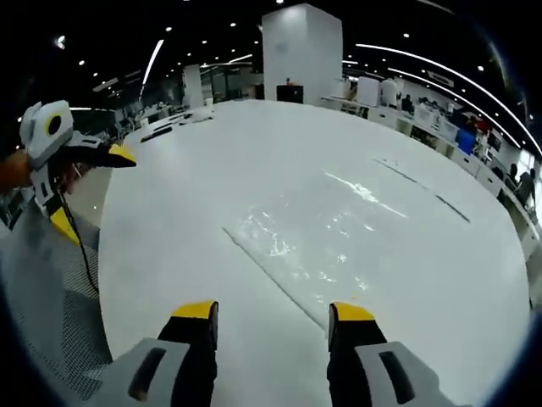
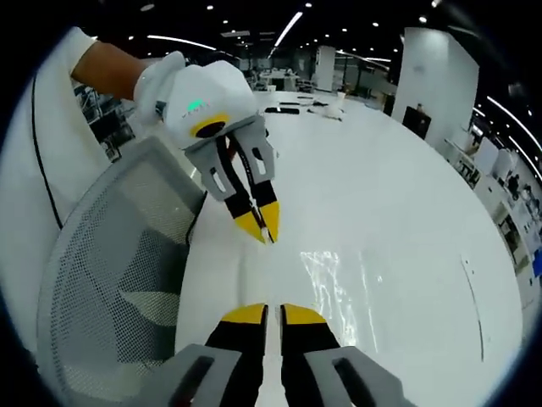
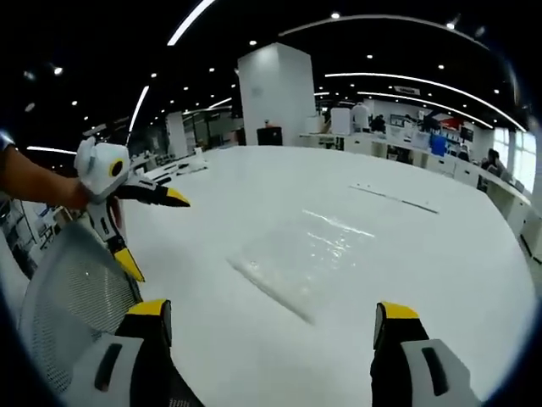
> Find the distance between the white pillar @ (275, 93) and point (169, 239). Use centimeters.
278.7
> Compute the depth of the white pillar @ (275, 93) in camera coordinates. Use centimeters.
230.5
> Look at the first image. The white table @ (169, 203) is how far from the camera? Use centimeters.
25.5
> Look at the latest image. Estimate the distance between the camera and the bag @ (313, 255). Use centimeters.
27.6
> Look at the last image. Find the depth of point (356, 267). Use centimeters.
23.6
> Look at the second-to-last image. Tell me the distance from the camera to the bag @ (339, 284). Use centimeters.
22.7
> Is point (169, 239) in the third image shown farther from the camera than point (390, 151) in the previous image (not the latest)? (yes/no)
no
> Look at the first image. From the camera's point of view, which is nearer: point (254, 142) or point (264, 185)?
point (264, 185)
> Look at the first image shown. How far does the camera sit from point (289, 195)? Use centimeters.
26.1
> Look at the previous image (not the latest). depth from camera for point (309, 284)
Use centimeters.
22.9
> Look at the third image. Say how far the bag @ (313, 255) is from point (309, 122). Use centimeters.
260.2
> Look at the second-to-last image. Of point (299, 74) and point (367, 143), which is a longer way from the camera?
point (299, 74)
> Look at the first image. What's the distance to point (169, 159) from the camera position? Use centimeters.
39.7
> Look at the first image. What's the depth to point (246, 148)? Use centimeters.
40.3
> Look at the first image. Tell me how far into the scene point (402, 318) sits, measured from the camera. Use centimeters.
11.8
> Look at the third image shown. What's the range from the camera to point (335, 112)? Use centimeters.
200.1
